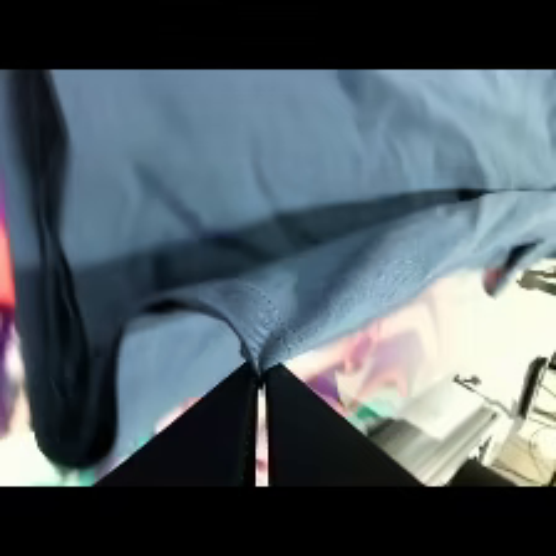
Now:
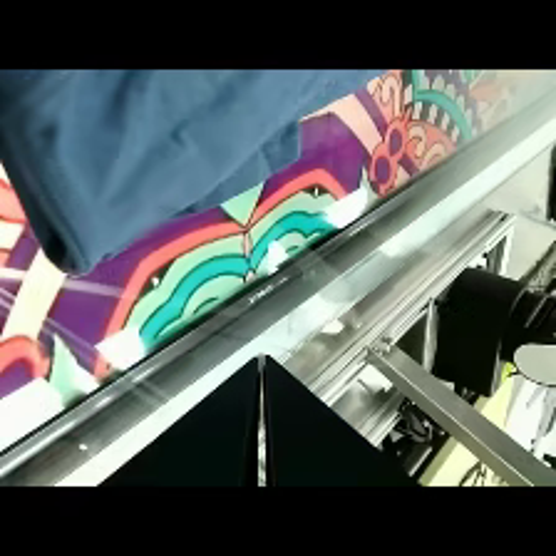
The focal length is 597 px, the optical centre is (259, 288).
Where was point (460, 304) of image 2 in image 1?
[460, 488]
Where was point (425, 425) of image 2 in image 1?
out of view
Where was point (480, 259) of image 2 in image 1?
[476, 449]
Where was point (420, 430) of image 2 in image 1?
out of view
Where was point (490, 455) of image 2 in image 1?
out of view
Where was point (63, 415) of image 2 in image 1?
out of view
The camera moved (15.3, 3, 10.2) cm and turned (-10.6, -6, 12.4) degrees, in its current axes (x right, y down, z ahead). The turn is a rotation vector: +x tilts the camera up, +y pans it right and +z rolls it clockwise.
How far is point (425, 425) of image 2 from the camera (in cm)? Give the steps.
In image 1: out of view, so can't triangulate
Estimated depth ≈ 70.4 cm
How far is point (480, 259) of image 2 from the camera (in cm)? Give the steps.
In image 1: (476, 449)
Lens distortion: small
Corrected for the turn = (476, 449) rotated by (10.6, 6, -12.4) degrees = (562, 283)
Disparity in x = 562 − 480 = 82 px
Pixels from centre = 562 − 259 = 303 px
Depth = (focal length × move right − pixels from centre × move ahead) / disparity = (597 × 15.3 − 303 × 10.2) / 82 = (9134.1 − 3090.6) / 82 = 6043.5 / 82 = 73.7 cm
